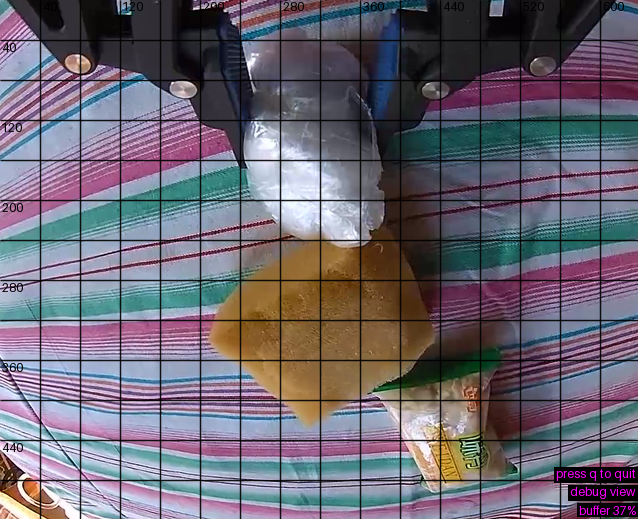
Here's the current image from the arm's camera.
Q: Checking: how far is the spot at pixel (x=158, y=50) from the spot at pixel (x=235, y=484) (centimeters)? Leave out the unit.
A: 27.1
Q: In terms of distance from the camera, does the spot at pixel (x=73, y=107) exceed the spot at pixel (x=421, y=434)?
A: No.
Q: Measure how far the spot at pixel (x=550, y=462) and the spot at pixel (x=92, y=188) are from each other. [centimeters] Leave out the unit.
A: 32.5
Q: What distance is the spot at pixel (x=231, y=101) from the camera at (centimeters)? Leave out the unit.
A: 8.1
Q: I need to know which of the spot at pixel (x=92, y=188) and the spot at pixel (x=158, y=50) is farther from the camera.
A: spot at pixel (x=92, y=188)
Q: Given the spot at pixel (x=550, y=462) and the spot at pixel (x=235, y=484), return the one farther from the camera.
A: spot at pixel (x=235, y=484)
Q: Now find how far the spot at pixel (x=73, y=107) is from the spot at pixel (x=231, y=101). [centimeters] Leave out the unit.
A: 10.3
